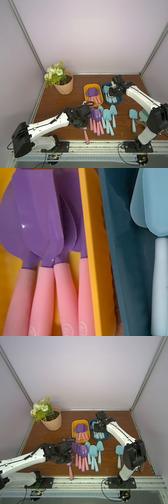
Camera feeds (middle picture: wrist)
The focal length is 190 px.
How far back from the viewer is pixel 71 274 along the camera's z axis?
258 mm

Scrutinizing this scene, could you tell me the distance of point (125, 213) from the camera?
0.654 feet

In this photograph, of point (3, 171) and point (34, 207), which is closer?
point (34, 207)

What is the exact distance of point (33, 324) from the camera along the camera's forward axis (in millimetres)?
253

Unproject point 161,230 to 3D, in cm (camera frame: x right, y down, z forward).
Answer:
(7.5, -2.1, 17.7)

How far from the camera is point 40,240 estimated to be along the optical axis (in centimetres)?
26.1

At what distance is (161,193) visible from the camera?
0.574ft

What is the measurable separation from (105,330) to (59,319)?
9.1 centimetres

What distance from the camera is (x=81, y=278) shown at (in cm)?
23.4

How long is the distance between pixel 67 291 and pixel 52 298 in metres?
0.027

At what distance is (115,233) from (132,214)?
0.041 m

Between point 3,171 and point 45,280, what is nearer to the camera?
point 45,280

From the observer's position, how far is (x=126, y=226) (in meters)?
0.196

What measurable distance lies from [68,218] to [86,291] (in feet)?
0.277

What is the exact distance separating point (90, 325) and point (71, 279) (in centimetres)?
6.4

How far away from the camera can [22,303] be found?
0.269 m

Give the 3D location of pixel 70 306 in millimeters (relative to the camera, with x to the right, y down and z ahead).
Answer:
(-15, 61, 240)

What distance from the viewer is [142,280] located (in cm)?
20.2

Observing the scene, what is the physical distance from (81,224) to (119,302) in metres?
0.111

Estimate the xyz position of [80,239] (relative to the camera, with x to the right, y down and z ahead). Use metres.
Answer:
(-0.002, -0.014, 0.247)
